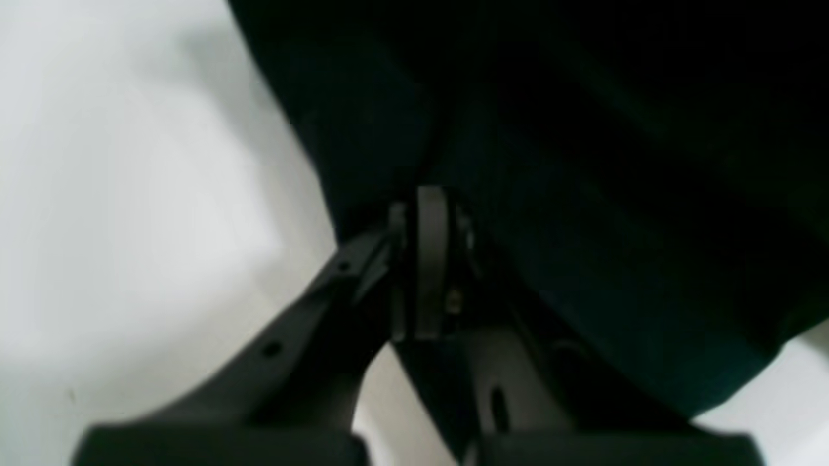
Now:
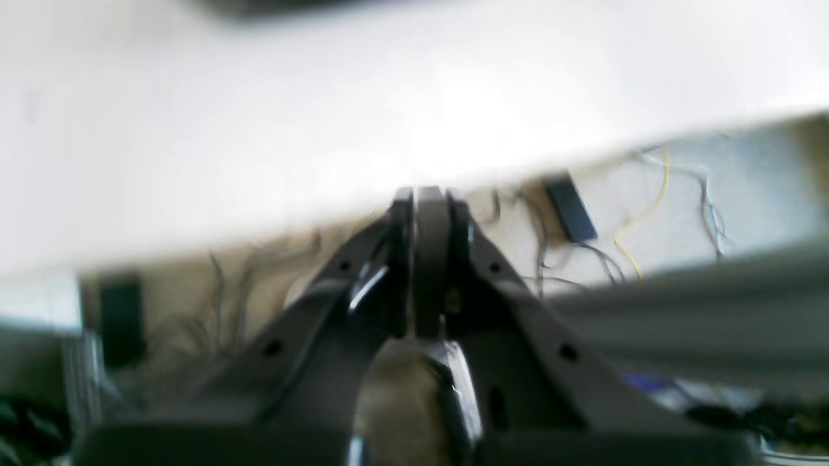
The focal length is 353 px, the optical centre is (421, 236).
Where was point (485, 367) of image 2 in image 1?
on the gripper
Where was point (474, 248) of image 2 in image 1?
on the gripper
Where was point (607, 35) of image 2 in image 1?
out of view
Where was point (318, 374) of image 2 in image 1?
on the gripper
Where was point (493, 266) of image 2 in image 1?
on the gripper
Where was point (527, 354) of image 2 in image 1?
on the gripper
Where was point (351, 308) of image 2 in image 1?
on the gripper
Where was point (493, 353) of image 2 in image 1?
on the gripper
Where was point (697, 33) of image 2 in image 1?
out of view
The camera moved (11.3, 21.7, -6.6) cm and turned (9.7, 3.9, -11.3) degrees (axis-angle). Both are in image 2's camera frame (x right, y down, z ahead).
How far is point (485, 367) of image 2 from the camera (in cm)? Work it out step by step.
In image 1: it moves with the camera, so can't triangulate
Depth by eye ≈ 8.4 cm
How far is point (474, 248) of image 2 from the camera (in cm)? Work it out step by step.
In image 1: it moves with the camera, so can't triangulate
Depth by eye ≈ 9.3 cm
